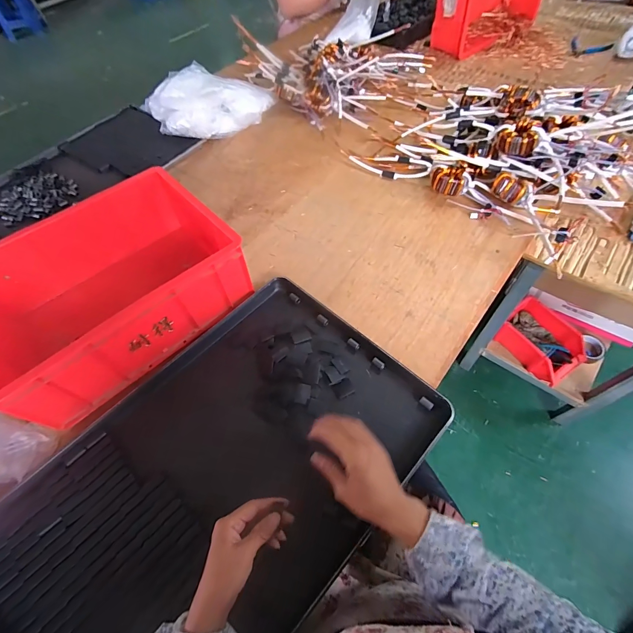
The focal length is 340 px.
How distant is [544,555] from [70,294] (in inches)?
57.62

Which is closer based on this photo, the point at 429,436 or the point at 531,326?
the point at 429,436

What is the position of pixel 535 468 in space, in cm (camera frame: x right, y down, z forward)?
(74.0, 51.3, 114.2)

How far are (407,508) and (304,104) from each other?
3.543 feet

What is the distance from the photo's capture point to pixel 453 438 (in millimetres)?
1186

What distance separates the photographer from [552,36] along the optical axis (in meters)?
1.17

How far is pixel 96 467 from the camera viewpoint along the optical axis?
499 millimetres

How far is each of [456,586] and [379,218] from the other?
0.64 metres

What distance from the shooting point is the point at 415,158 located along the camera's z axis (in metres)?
0.81

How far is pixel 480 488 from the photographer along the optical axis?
1104 mm

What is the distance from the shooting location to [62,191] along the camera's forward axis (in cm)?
88.9

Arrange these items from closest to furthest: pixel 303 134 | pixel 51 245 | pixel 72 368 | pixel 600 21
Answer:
pixel 72 368, pixel 51 245, pixel 303 134, pixel 600 21

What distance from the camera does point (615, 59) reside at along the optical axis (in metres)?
1.06

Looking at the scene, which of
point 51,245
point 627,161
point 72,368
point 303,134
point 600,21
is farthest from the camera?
point 600,21

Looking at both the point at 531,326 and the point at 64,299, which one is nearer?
the point at 64,299

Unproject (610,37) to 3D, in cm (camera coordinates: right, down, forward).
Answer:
(103.5, -98.3, 116.3)

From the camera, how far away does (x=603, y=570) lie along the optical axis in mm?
1014

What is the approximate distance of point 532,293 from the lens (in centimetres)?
116.5

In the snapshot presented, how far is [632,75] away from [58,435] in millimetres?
1718

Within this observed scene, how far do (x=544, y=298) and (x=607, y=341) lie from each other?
0.24 m

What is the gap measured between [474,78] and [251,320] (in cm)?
108.9

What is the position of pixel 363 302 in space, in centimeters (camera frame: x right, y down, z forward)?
(9.1, -2.8, 65.0)

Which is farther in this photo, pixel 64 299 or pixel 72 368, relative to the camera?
pixel 64 299
